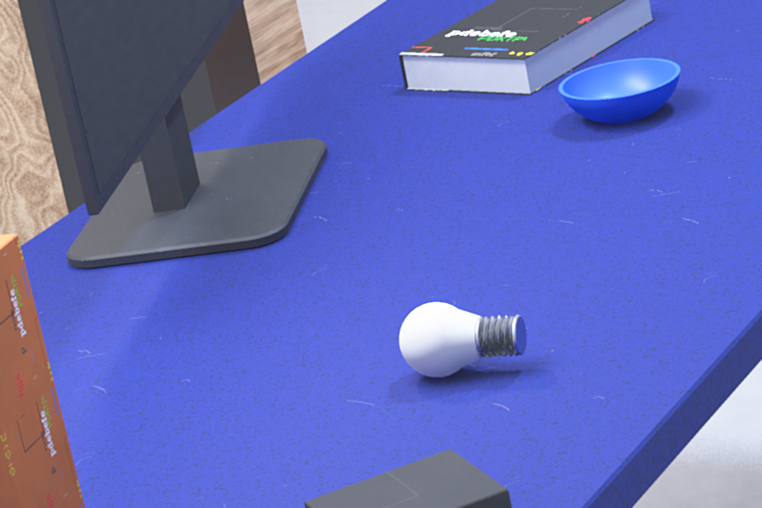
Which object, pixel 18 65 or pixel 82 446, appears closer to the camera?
pixel 82 446

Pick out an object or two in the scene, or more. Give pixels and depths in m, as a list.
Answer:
- monitor (140,105): 2.040 m
- bulb (457,338): 1.757 m

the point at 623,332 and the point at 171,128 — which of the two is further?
the point at 171,128

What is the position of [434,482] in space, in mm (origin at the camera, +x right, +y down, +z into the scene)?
(30, 126, 1571)

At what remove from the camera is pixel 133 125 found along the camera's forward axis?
6.615ft

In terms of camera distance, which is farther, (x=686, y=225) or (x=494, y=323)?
(x=686, y=225)

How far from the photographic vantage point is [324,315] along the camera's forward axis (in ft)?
6.302

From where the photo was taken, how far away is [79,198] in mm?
4283

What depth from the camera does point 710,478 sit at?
3.198 m

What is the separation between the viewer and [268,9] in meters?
4.710

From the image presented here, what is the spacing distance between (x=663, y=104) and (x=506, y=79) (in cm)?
15.5

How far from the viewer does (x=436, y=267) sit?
6.449ft

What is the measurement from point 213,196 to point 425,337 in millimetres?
454

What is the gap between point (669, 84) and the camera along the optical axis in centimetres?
216.5

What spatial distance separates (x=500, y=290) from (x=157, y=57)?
0.355 meters

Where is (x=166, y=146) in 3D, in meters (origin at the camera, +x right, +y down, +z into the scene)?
(-0.161, -0.081, 2.141)

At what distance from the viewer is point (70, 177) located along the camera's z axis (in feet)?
14.029

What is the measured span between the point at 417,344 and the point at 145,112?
1.255 ft
